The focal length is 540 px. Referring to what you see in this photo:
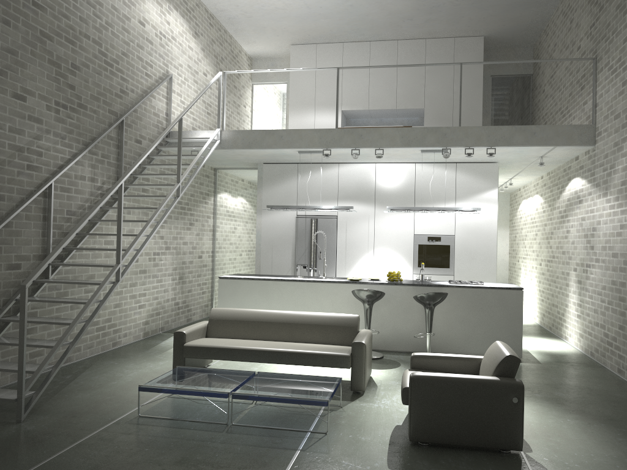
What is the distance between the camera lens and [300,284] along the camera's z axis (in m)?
8.01

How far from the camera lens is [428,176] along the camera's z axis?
9.56 metres

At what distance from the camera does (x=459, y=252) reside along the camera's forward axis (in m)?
9.43

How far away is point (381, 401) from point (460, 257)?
474 cm

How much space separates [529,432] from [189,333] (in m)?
3.51

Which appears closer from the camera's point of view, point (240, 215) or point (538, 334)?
point (538, 334)

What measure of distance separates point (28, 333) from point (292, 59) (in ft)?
28.2

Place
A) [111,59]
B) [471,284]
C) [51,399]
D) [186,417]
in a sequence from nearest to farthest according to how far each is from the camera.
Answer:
[186,417] < [51,399] < [111,59] < [471,284]

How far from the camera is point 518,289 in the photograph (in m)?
7.44

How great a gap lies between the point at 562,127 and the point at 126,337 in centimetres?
692

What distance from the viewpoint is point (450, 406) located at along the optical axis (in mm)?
4068

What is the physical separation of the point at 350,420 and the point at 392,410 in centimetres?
50

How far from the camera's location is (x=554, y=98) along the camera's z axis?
10.1 metres

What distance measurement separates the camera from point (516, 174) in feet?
35.6

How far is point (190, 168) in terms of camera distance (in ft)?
24.9

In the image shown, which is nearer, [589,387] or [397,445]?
[397,445]

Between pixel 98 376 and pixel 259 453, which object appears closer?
pixel 259 453

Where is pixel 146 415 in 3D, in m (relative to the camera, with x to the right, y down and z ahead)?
(-1.43, 1.55, 4.65)

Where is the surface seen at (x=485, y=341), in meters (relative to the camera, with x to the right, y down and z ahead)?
(2.38, 1.47, 7.51)

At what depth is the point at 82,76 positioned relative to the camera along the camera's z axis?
21.8 ft

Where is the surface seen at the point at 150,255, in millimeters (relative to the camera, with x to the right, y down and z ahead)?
(-2526, 319, 8436)

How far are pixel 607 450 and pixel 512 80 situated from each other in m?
9.81

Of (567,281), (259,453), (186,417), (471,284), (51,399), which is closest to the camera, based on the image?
(259,453)
